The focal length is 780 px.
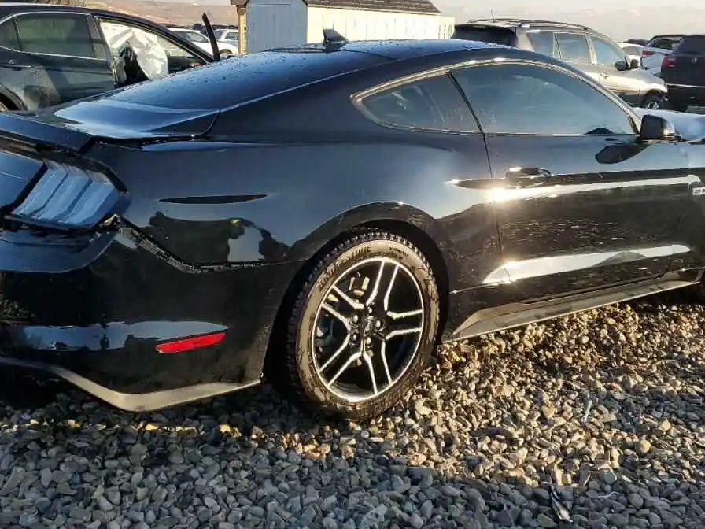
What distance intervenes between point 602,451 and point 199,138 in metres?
1.91

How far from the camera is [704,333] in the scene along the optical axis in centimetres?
422

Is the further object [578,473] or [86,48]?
[86,48]

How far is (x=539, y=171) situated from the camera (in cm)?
342

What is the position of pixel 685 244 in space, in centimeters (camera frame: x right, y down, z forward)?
(180, -11, 418)

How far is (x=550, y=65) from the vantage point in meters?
3.76

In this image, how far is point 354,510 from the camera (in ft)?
8.59

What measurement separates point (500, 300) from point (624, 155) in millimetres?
1082

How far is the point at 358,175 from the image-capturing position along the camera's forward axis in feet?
9.48

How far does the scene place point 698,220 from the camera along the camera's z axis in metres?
4.21

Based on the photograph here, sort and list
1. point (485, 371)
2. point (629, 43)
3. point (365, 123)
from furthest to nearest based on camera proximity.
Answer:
1. point (629, 43)
2. point (485, 371)
3. point (365, 123)

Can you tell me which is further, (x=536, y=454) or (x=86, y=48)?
(x=86, y=48)

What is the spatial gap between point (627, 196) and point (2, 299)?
2.80 meters

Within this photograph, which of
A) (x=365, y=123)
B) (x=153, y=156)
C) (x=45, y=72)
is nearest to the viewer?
(x=153, y=156)

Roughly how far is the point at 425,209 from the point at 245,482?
1206mm

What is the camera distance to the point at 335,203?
2811 millimetres

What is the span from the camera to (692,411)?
337 cm

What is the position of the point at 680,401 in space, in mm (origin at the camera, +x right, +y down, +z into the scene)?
(1444, 600, 3443)

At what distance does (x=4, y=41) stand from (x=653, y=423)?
6269 millimetres

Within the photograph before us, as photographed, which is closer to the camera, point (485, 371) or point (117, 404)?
point (117, 404)

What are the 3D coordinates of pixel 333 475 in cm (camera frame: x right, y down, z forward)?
(-7, 74, 281)

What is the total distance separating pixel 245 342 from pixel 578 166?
1.80 meters

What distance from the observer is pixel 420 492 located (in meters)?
2.72
